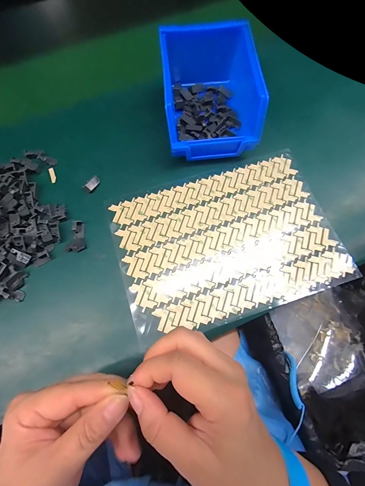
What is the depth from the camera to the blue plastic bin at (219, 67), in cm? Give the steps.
Opposite edges: (213, 23), (213, 158)
Actual size across the view ≈ 16.8 cm
Size in pixels = 158 − 23 = 135 px
Focal length ≈ 240 px
Depth = focal length × actual size / size in pixels = 240 × 16.8 / 135 = 29.9 cm
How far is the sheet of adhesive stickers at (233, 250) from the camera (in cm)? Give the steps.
Opposite edges: (128, 304), (340, 239)
Actual size across the view ≈ 25.9 cm
Size in pixels = √((340 − 128)² + (304 − 239)²) = 222 px
Depth = focal length × actual size / size in pixels = 240 × 25.9 / 222 = 28.0 cm
